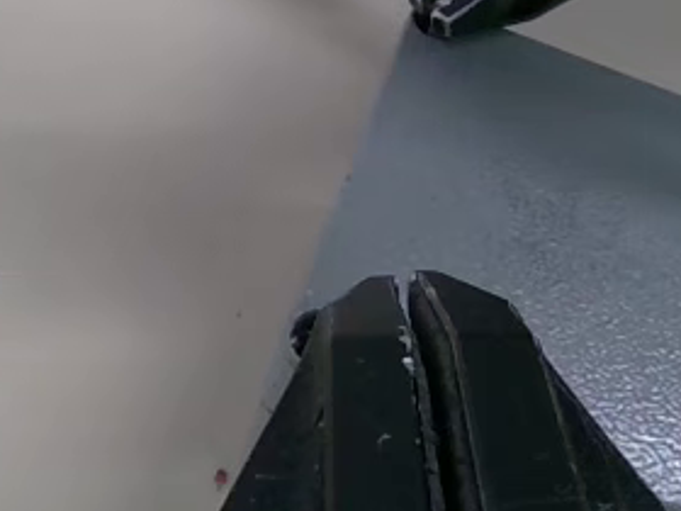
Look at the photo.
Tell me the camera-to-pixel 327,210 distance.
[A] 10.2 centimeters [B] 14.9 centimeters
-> B
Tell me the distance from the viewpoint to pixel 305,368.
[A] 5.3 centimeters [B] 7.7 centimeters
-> B
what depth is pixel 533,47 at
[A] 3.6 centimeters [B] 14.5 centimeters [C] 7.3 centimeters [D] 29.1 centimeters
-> B
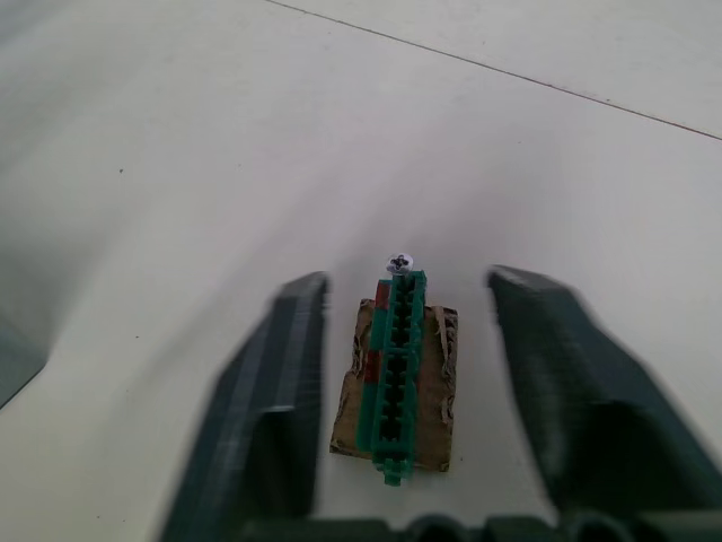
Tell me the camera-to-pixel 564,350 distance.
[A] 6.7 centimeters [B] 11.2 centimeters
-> A
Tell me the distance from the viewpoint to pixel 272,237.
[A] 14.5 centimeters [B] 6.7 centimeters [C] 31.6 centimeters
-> A
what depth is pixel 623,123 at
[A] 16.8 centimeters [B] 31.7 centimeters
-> A
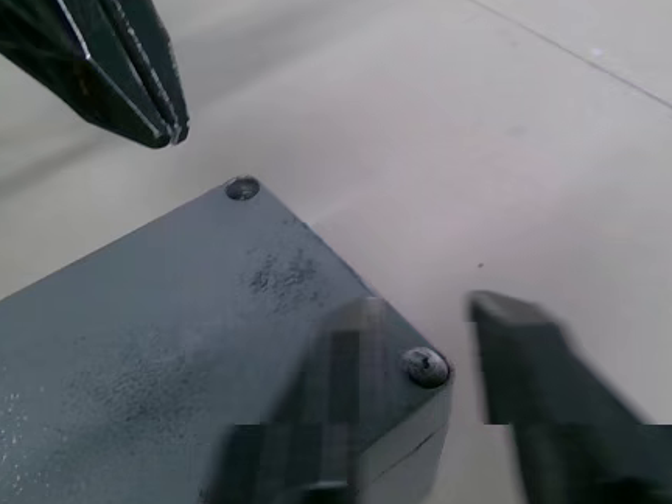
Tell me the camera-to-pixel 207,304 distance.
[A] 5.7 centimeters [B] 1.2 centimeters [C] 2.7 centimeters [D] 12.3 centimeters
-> D
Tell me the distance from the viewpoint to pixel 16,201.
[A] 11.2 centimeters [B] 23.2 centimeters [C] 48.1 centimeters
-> B
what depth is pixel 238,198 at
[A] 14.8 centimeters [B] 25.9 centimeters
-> A
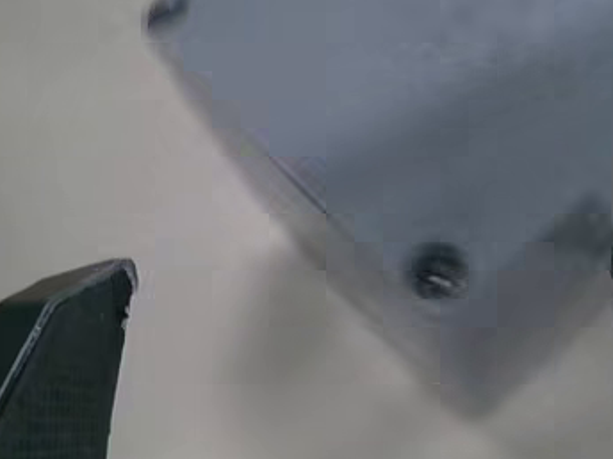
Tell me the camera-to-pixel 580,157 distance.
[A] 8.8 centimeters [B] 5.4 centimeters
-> A
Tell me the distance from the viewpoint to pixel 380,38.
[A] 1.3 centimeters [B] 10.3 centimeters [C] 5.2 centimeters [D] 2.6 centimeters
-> B
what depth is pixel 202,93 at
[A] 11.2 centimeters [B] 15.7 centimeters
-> A
